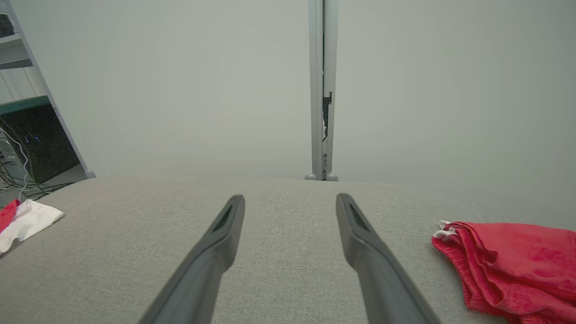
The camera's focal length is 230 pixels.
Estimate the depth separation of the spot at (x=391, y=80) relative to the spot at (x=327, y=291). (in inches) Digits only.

16.0

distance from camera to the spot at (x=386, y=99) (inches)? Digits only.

25.7

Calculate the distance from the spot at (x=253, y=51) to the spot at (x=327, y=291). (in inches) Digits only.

25.5

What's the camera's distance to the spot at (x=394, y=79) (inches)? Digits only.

24.8

